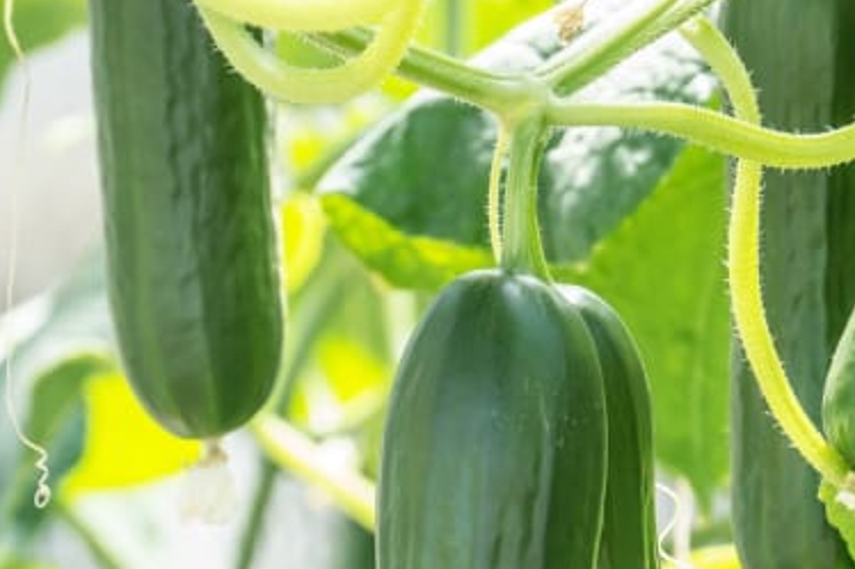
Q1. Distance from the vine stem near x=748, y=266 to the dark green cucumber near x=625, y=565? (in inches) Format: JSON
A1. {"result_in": 2.4}

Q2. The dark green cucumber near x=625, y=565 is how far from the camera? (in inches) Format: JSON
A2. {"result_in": 27.7}

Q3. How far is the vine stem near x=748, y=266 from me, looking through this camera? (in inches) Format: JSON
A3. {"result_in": 27.3}

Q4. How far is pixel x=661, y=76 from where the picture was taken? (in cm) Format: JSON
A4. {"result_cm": 82.7}

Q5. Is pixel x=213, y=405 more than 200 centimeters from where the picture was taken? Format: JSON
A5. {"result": false}

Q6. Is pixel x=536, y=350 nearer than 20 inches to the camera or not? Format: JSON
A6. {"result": false}

